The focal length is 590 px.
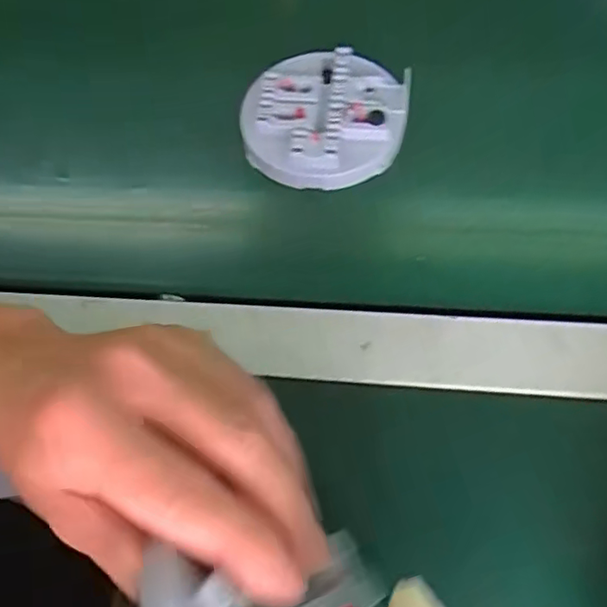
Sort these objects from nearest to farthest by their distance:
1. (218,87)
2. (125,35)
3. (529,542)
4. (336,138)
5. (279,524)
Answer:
(279,524)
(529,542)
(336,138)
(125,35)
(218,87)

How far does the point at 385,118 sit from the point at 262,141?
3.04 inches

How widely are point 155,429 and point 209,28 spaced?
0.703 metres

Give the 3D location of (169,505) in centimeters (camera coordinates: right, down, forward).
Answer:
(-4.1, 6.2, 17.9)

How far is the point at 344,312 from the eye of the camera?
1.034 ft

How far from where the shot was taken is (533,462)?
0.873 ft

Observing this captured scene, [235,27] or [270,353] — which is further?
[235,27]

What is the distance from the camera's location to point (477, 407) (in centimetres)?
28.7

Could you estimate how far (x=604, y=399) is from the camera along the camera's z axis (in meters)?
0.286

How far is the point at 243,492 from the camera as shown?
0.186 m

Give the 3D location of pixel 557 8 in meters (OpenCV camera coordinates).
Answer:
(0.339, -0.395, 0.782)

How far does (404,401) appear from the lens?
291 mm

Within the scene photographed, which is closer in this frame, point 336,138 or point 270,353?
point 270,353

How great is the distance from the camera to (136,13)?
71.5 cm

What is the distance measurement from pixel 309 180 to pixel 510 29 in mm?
604

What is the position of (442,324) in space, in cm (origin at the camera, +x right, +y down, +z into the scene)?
(7.3, 1.1, 30.8)

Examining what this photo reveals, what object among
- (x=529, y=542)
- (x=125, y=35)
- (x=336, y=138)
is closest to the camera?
(x=529, y=542)

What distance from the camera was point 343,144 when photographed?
35.4 cm

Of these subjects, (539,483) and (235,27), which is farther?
(235,27)

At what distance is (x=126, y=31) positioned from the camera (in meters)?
0.744

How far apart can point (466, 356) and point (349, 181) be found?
0.129 meters

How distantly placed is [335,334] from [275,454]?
0.403ft
